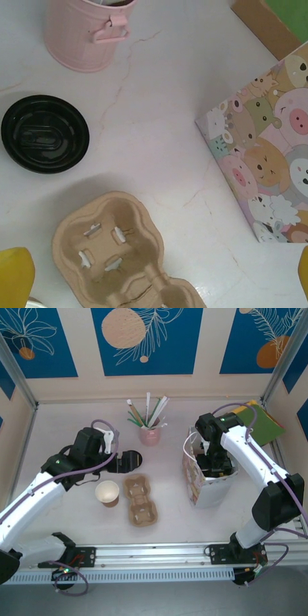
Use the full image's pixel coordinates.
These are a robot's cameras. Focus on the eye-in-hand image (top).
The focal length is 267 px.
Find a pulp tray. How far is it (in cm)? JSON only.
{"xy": [127, 263], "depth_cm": 29.8}
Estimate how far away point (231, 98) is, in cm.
33.0
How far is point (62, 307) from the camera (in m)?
0.272
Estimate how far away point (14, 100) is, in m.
0.304
